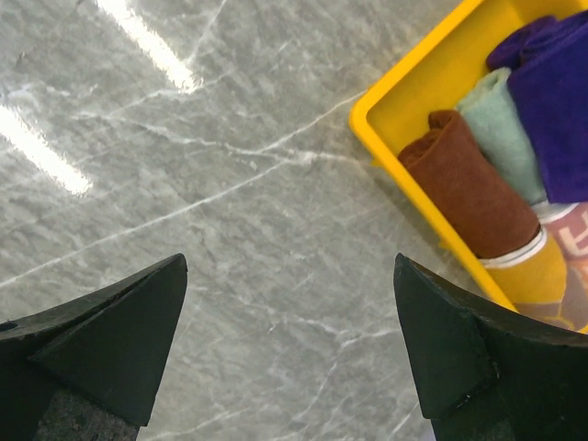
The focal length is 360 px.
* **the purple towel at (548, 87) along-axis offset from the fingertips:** 19.4 centimetres
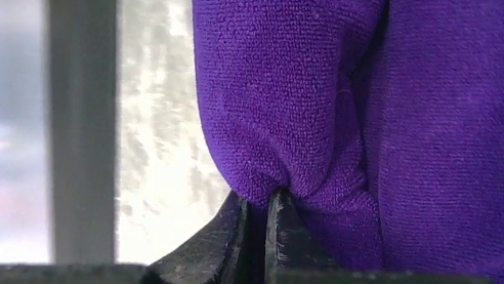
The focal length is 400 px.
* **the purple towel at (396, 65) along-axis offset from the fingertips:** 1.7 centimetres
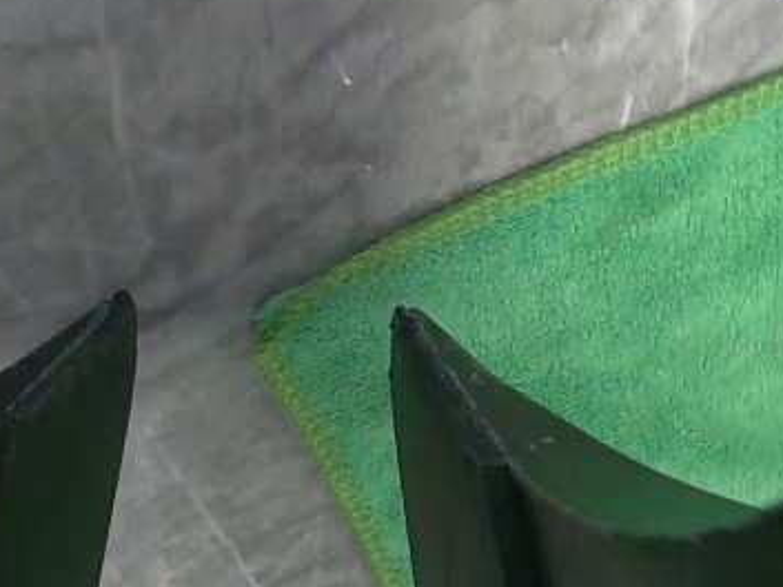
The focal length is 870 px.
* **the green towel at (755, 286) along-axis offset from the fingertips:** 2.7 centimetres
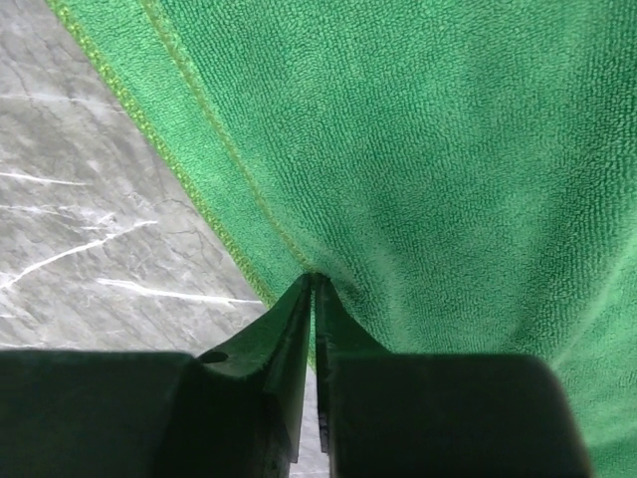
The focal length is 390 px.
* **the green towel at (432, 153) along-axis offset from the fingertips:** 0.9 centimetres
